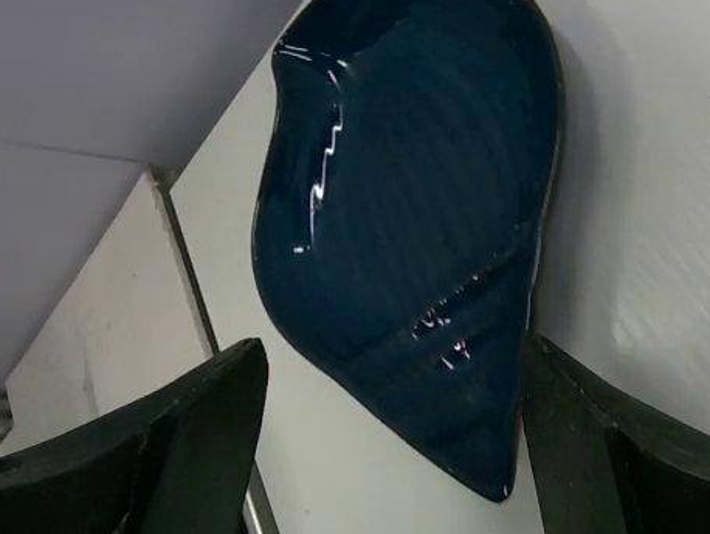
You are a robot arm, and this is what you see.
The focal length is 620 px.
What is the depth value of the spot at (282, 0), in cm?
Maybe 36.1 centimeters.
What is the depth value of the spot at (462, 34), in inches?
8.7 inches.
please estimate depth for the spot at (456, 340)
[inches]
It's 8.4 inches away.
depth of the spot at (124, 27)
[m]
Roughly 0.345 meters from the viewpoint.
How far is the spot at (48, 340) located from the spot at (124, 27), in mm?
About 278 millimeters, straight-line.
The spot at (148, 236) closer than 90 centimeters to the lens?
yes
